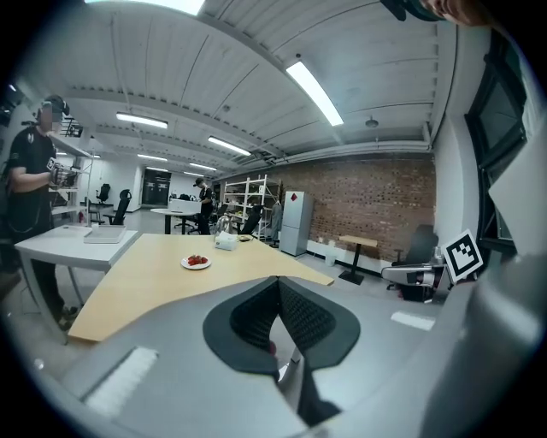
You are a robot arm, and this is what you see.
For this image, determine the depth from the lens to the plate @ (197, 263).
56.8 centimetres.
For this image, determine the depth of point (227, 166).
526.5 centimetres.
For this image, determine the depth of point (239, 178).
548.4 centimetres.
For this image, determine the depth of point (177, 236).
90.0 centimetres.
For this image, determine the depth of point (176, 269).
47.9 centimetres.
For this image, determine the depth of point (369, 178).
230.8 centimetres.
